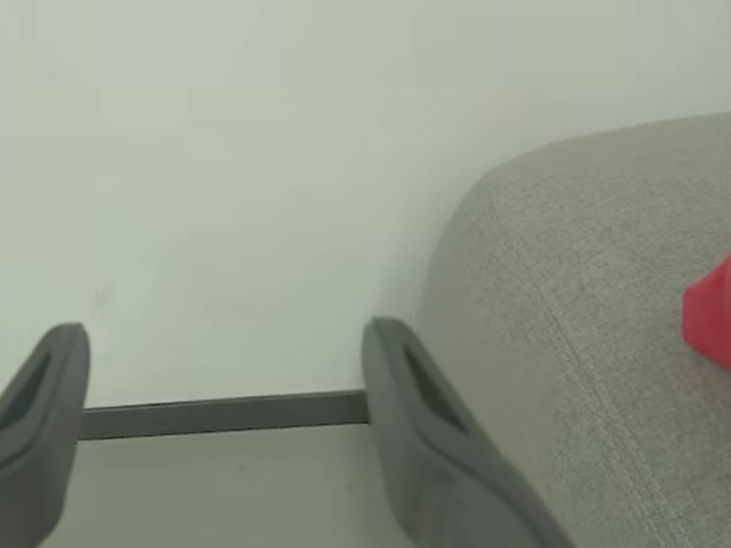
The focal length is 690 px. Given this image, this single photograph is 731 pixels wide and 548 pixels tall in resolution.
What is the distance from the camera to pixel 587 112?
21.13 inches

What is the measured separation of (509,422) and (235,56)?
11.77 inches

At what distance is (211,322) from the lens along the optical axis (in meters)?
0.613

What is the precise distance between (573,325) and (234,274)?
31.9 cm

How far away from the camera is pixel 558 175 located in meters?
0.433

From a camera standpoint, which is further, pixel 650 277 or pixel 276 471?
pixel 276 471

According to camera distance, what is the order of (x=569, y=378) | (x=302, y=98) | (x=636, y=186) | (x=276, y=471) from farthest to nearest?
(x=276, y=471)
(x=302, y=98)
(x=636, y=186)
(x=569, y=378)

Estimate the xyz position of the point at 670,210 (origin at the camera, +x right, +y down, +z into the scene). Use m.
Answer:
(0.140, -0.029, 0.374)

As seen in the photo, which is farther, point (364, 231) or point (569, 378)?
point (364, 231)

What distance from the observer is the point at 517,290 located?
0.377 metres

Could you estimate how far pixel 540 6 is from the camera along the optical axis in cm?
48.9

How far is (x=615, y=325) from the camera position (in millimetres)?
324

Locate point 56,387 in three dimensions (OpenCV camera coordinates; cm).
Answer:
(-4.0, 1.5, 8.4)

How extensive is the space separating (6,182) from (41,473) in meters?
0.507

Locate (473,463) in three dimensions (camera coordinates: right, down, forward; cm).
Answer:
(1.2, 2.1, 8.2)

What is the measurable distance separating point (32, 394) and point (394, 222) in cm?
49.7

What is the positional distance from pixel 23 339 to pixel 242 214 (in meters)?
0.251

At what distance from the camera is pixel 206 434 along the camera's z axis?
695mm

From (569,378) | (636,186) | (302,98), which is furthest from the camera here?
(302,98)

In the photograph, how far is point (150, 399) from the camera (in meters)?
0.661

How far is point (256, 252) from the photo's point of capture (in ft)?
1.890

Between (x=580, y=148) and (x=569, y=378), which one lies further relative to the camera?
(x=580, y=148)
